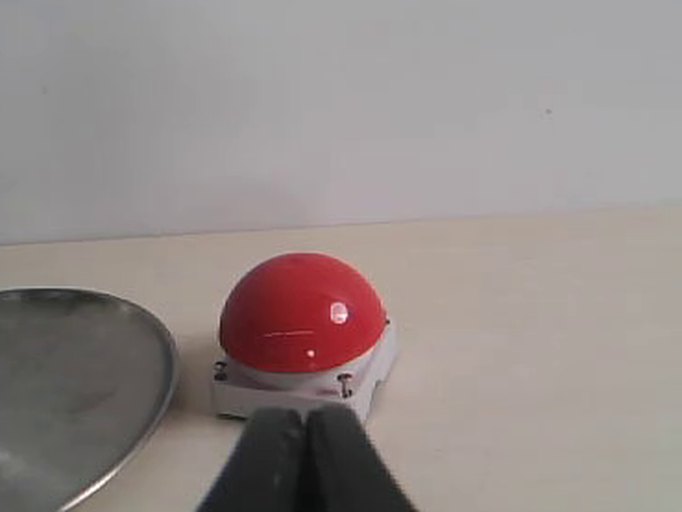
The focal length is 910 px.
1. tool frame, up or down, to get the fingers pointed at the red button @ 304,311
down
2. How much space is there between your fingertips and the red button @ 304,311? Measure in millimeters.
346 mm
